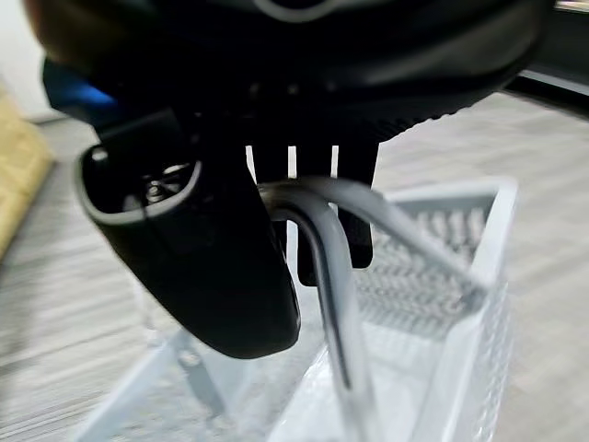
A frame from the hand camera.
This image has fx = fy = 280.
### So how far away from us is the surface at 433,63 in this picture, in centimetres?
5.1 centimetres

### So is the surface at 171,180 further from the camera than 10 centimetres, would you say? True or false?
false

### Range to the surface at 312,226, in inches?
3.5 inches

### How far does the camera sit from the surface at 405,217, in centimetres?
11.1 centimetres

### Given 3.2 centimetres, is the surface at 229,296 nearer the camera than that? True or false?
false

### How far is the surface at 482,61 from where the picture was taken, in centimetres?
5.2 centimetres

